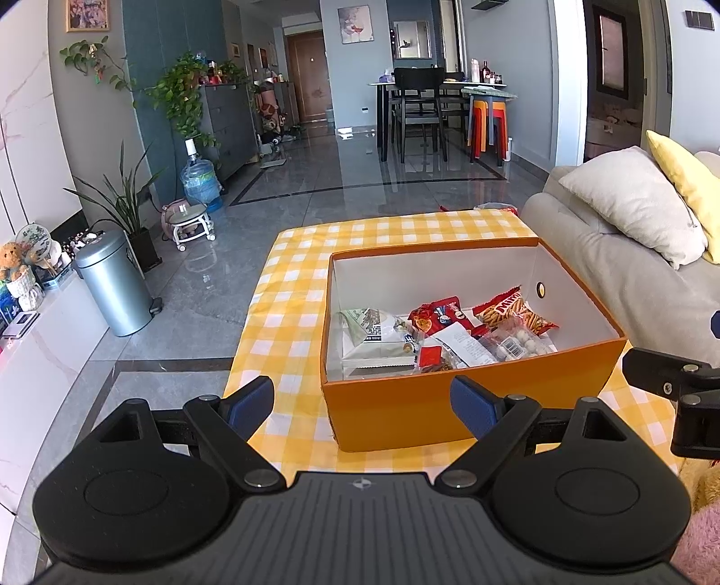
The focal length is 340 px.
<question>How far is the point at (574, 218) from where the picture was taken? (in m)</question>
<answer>That's 0.761 m.</answer>
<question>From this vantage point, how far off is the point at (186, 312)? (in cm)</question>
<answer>Somewhere near 126.1 cm.</answer>
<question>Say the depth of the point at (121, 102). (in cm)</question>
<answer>It's about 144.8 cm away.</answer>
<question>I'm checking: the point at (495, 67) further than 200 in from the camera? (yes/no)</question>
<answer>no</answer>
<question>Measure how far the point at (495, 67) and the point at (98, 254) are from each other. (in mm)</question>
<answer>Close to 3424 mm.</answer>
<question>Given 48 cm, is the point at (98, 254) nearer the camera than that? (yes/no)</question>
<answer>no</answer>
